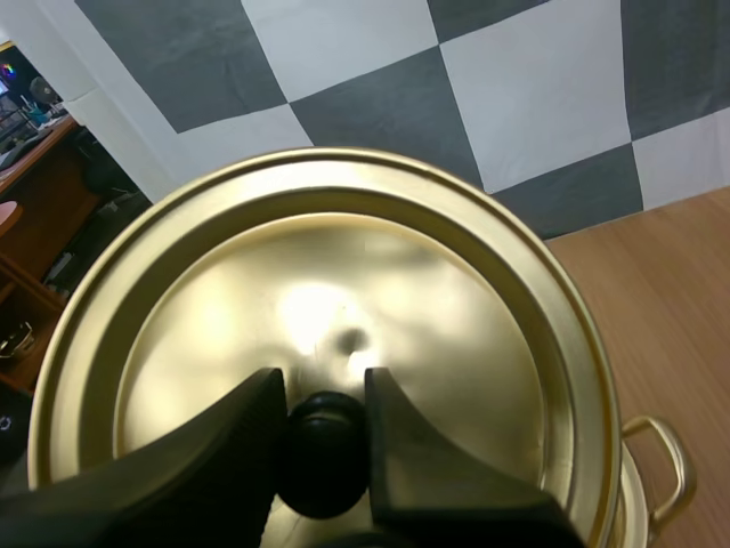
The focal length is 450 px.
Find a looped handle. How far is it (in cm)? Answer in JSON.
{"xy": [665, 513], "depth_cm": 23.8}
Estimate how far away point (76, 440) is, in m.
0.137
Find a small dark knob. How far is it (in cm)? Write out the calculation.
Position in the image: (323, 468)
Edge pixels: (321, 392), (321, 517)
Span in pixels = 517 − 392 = 125 px
Physical span ≈ 3.1 cm
Distance = focal length × physical span / span in pixels = 450 × 3.1 / 125 = 11.2 cm
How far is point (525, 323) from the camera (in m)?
0.146
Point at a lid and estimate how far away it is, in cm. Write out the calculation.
Position in the image: (323, 265)
Edge pixels: (70, 304), (604, 360)
Span in pixels = √((604 − 70)² + (360 − 304)²) = 537 px
Physical span ≈ 17.0 cm
Distance = focal length × physical span / span in pixels = 450 × 17.0 / 537 = 14.2 cm
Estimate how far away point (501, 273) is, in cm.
14.7
